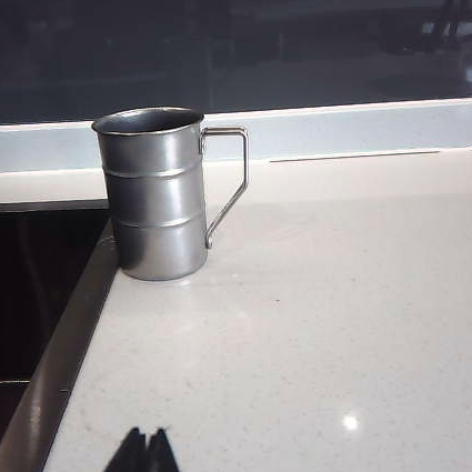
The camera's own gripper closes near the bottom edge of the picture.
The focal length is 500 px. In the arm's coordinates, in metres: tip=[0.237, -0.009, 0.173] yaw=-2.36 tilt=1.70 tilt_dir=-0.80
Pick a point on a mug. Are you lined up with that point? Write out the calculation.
Mug: at (154, 196)
Spot straight below the gripper: below the picture
Error right in the picture ≈ -0.025 m
Error up in the picture ≈ 0.237 m
Picture right, in the arm's axes = (cos(yaw), sin(yaw)) = (cos(-2.36), sin(-2.36)) = (-0.710, -0.704)
Picture up, in the arm's axes = (-sin(yaw), cos(yaw)) = (0.704, -0.710)
Move = error right × picture right + error up × picture up = -0.025 × (-0.710, -0.704) + 0.237 × (0.704, -0.710) = (0.185, -0.151) m
Target = tip + move = (0.237, -0.009) + (0.185, -0.151) = (0.422, -0.160) m
Distance to move = √(0.185² + (-0.151)²) = 0.239 m
Lined up (within 0.02 m)? 0.239 ≥ 0.02, so no
